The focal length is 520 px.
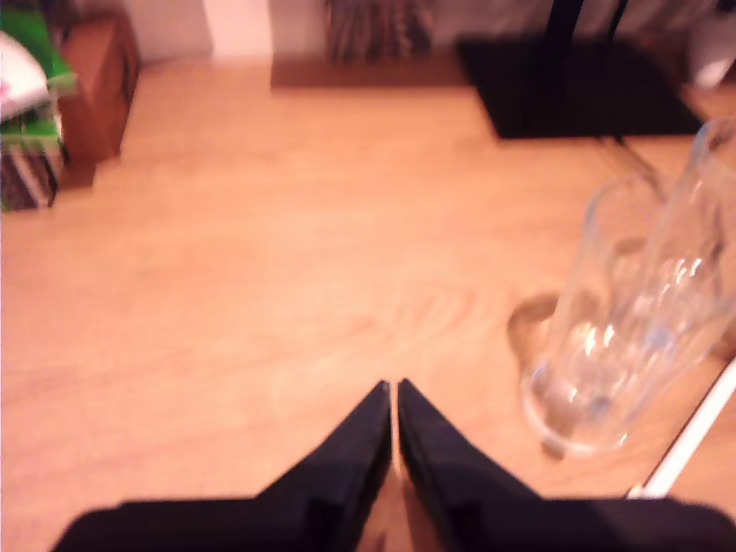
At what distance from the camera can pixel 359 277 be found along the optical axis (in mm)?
303

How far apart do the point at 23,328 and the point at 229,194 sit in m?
0.142

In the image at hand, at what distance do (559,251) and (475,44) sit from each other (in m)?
0.287

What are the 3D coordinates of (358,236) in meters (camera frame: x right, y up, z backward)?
(-0.015, 0.032, -0.328)

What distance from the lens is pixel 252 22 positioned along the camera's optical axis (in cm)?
46.7

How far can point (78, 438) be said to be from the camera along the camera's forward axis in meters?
0.227

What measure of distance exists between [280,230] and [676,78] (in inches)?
16.24

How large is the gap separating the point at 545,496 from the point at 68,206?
0.323 metres

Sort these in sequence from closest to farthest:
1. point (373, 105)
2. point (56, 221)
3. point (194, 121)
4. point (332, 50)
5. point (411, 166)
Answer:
1. point (56, 221)
2. point (411, 166)
3. point (194, 121)
4. point (373, 105)
5. point (332, 50)

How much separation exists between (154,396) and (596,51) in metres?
0.505

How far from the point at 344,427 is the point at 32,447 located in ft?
0.623

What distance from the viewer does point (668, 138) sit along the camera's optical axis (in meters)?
0.423

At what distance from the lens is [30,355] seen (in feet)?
0.836

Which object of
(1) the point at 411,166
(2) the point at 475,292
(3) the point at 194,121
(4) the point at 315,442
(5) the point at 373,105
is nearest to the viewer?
(4) the point at 315,442

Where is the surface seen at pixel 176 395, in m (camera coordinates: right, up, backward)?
(-0.096, -0.051, -0.245)

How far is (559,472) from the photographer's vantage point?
0.755ft

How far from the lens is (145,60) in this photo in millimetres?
468

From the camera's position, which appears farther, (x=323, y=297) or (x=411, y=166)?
(x=411, y=166)

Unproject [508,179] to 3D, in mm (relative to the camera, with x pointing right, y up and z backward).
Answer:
(92, 77, -376)

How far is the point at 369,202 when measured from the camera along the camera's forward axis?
0.352 metres

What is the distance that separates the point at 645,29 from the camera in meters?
0.563

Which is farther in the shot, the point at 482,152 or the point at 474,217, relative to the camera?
the point at 482,152

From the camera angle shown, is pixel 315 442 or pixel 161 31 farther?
pixel 161 31
